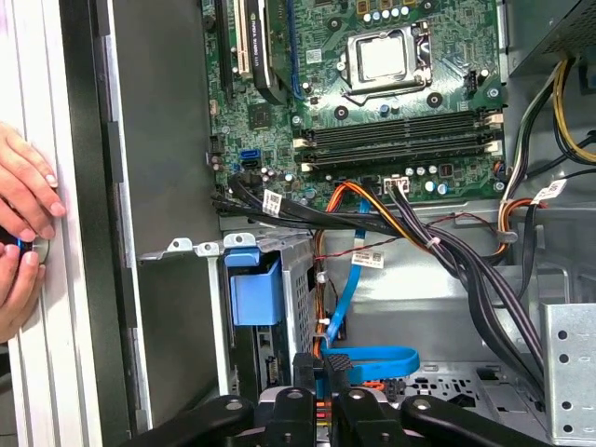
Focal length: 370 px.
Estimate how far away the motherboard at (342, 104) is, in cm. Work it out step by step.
True span ~ 24.5 cm
Opposite edges: (209, 104), (502, 104)
Span in pixels = 502 - 209 = 293 px
Distance from the camera = focal length * true span / span in pixels = 370 * 24.5 / 293 = 30.9 cm
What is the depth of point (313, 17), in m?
0.317
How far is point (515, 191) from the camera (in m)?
0.278
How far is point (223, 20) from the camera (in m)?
0.328
